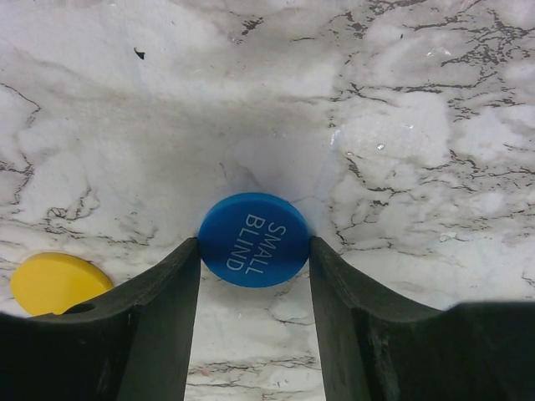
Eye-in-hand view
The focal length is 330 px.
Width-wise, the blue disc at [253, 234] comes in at 1.8 inches.
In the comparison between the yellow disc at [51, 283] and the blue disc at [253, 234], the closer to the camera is the blue disc.
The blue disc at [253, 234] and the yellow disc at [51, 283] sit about 4.2 inches from each other.
